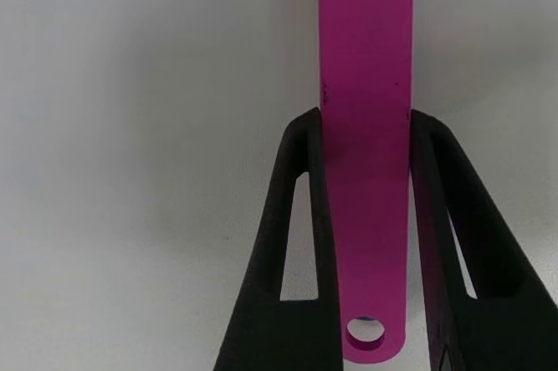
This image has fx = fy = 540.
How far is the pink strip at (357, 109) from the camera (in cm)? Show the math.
Physical span ≈ 1.9 cm
Endpoints: (320, 109), (411, 109)
Span in pixels = 411 - 320 = 91 px
Distance from the camera = focal length * physical span / span in pixels = 540 * 1.9 / 91 = 11.3 cm
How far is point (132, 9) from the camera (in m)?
0.128
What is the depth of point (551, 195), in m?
0.134
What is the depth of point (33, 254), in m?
0.145
